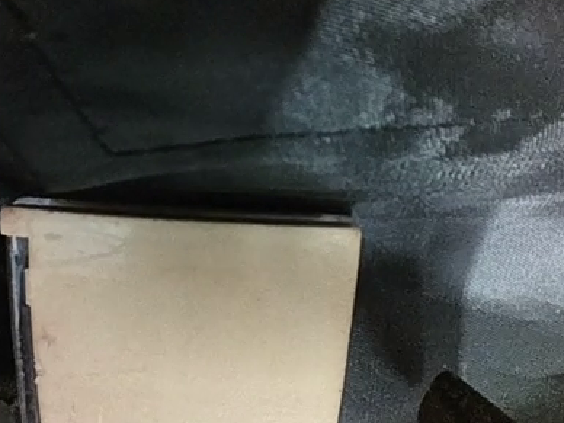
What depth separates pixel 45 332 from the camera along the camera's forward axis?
0.09 metres

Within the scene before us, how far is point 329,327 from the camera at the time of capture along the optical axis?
0.09m

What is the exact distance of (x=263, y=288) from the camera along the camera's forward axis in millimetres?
87

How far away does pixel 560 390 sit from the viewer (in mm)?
107

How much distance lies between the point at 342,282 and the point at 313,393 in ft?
0.08

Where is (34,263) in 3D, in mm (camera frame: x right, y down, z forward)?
(-45, 11, 84)

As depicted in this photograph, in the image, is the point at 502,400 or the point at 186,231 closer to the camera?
the point at 186,231

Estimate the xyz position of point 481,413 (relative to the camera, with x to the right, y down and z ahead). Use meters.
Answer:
(0.037, 0.038, 0.082)

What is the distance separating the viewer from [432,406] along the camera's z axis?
0.10m

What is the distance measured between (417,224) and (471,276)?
18 millimetres

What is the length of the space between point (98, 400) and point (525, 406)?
9.7 cm

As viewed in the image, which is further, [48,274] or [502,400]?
[502,400]

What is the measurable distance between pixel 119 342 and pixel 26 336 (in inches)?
0.75

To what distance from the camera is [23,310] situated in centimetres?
8.5

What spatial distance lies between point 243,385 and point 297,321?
16mm

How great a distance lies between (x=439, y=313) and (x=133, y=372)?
0.208 ft

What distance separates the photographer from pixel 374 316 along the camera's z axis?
0.10 metres

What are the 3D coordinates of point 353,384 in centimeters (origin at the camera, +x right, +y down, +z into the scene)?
(1.6, 3.7, 10.2)

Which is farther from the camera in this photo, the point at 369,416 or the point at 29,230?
the point at 369,416

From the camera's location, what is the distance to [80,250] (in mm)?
84

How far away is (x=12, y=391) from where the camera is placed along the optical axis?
0.304 feet
